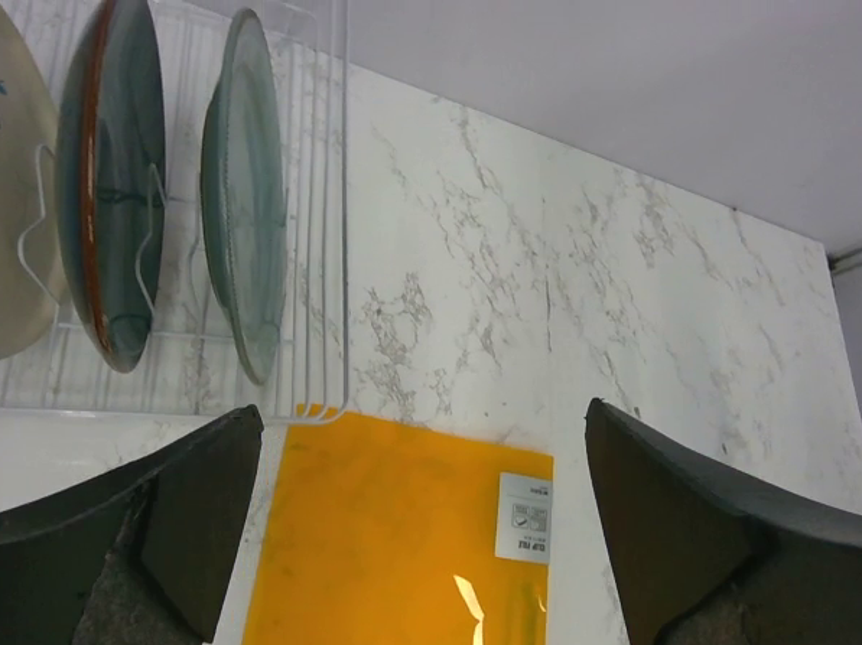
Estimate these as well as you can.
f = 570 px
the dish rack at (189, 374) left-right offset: left by 17.6 centimeters
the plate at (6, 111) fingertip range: 33.0 centimeters
